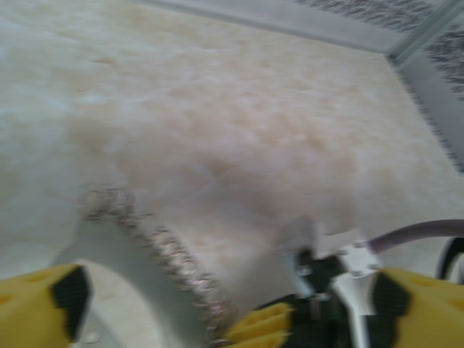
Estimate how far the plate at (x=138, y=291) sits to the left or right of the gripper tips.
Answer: 7.2 centimeters left
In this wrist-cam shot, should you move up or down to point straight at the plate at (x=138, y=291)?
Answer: down
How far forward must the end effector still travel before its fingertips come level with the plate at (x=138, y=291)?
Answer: roughly 9.3 centimeters
